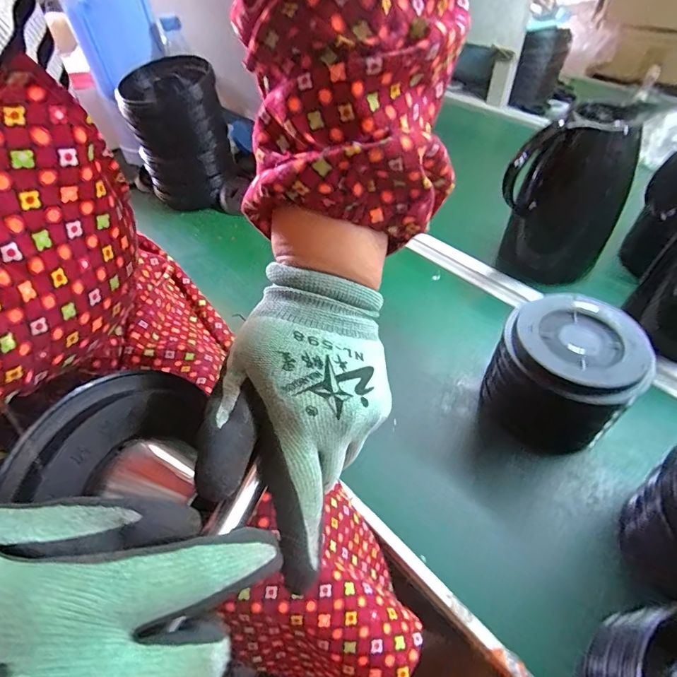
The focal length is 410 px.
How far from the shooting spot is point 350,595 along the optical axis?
25.3 cm

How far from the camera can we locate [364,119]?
0.623 feet

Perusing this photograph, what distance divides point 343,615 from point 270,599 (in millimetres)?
45

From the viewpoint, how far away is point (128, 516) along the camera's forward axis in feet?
0.485

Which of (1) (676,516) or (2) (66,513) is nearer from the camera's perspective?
(2) (66,513)

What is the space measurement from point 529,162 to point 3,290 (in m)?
0.494

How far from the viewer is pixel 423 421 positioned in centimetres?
42.9

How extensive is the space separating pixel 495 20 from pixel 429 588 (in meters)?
1.092

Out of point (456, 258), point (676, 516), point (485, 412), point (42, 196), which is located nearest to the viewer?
point (42, 196)

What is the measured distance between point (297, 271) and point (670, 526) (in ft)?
1.048

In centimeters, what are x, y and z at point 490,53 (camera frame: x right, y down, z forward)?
(34.4, -64.6, 93.1)

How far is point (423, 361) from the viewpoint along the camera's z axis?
49.3 centimetres

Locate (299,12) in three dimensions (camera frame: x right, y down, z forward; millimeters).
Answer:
(-17, -140, 176)

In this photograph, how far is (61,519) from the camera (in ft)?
0.466

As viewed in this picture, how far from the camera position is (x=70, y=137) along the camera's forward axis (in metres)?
0.166

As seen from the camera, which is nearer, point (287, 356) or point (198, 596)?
point (198, 596)

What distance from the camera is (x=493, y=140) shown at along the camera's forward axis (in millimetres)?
790

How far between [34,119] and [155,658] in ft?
0.626

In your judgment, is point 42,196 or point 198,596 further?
point 42,196

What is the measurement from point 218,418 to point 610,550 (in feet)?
1.175

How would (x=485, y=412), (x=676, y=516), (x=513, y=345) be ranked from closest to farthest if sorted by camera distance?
(x=676, y=516)
(x=513, y=345)
(x=485, y=412)

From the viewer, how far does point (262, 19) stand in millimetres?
180

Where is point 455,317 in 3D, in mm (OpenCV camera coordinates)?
(154, -27, 539)
